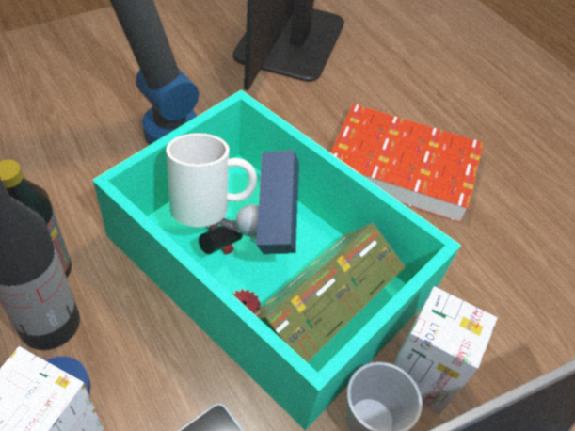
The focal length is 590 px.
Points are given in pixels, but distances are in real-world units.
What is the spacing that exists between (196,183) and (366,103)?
1.479 ft

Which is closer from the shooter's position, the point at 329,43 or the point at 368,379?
the point at 368,379

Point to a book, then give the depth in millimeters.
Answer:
[410,160], 927 millimeters

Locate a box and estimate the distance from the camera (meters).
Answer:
(444, 347), 0.619 meters

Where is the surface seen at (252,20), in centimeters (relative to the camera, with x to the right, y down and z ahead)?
(-5.0, -27.8, 84.2)

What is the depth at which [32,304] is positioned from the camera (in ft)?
2.074

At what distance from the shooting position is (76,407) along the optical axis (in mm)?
496

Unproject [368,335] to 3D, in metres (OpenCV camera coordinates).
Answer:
(0.086, 0.128, 0.637)

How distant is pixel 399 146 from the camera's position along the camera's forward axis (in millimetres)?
944

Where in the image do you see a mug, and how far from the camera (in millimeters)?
(202, 183), 714 millimeters

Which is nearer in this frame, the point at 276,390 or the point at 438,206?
the point at 276,390

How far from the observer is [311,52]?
111.7cm

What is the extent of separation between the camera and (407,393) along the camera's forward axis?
669 mm

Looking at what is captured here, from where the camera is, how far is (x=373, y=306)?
2.609ft

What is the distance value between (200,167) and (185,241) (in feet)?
0.548

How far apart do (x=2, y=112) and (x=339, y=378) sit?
70.8 centimetres

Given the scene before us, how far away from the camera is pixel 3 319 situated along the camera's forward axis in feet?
2.411

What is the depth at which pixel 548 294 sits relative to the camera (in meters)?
0.838

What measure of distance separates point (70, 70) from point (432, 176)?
2.142ft

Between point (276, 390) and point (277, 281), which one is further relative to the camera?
point (277, 281)

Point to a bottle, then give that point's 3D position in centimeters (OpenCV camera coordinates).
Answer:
[17,256], at (-26.5, 4.0, 57.0)
